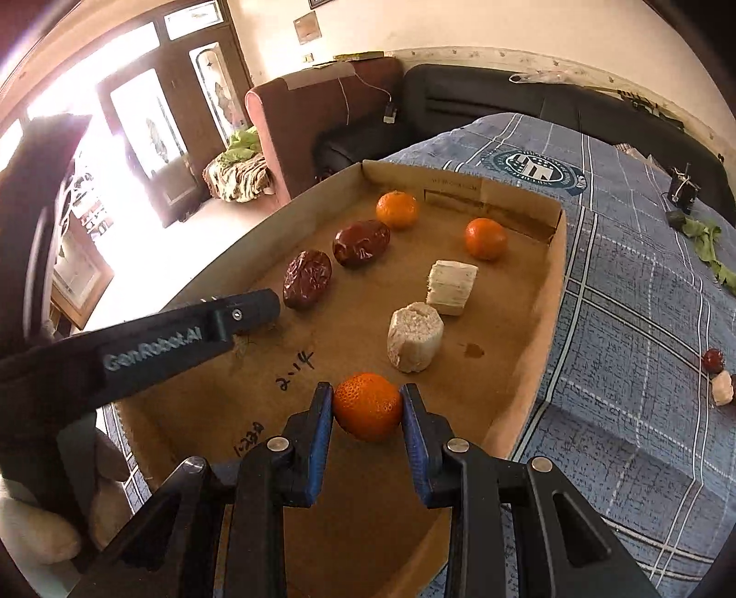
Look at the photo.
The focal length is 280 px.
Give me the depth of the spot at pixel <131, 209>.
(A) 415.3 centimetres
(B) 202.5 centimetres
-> (B)
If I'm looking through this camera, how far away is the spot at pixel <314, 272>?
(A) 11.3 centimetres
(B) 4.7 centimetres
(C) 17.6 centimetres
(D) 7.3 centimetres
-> (C)
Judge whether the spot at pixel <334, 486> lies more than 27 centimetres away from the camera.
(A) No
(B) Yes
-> (A)
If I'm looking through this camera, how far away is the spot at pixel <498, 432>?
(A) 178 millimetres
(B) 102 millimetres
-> (B)
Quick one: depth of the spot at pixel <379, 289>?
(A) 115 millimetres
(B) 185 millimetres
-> (B)
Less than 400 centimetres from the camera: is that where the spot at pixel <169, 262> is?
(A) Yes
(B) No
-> (A)
